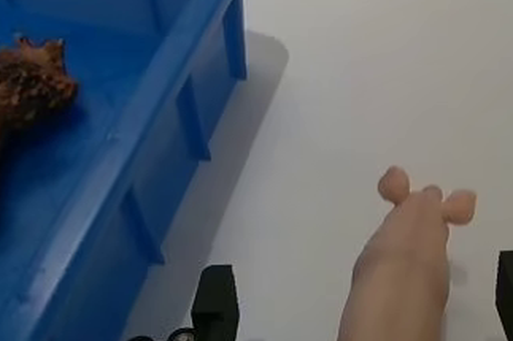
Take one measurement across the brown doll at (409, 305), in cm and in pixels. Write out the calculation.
True span: about 2.6 cm
Edge pixels: (352, 287), (441, 315)
Span in the image = sqrt((441 - 352)^2 + (315 - 287)^2) = 93 px
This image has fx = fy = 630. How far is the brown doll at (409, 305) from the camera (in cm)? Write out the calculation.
Depth = focal length * true span / span in the image = 630 * 2.6 / 93 = 17.6 cm
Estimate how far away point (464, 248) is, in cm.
24.3
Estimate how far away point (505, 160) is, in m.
0.271
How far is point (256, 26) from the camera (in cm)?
30.9
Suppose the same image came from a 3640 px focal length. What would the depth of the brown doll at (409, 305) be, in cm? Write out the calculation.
Depth = focal length * true span / span in the image = 3640 * 2.6 / 93 = 101.8 cm
